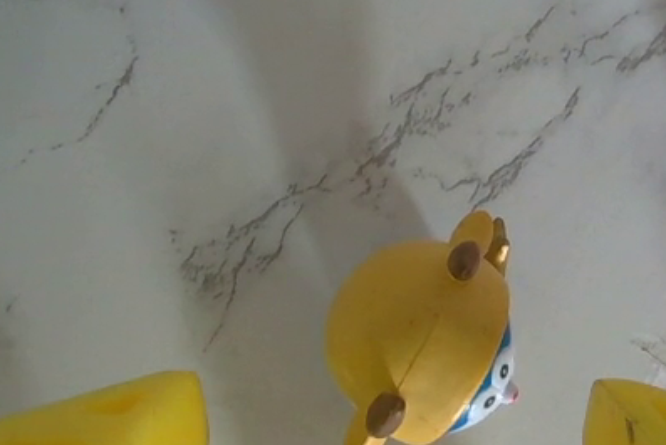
1. How far are you from the yellow-orange figurine? Measure from the fingertips. [inches]
0.6 in
